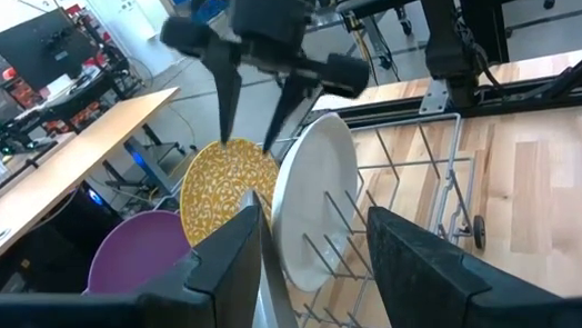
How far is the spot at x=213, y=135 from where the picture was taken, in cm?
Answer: 330.5 cm
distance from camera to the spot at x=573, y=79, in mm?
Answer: 569 mm
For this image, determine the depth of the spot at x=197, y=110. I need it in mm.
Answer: 3963 mm
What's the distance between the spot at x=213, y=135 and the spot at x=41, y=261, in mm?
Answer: 1697 mm
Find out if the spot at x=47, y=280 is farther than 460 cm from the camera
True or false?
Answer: false
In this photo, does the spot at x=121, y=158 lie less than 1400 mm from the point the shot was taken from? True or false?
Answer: false
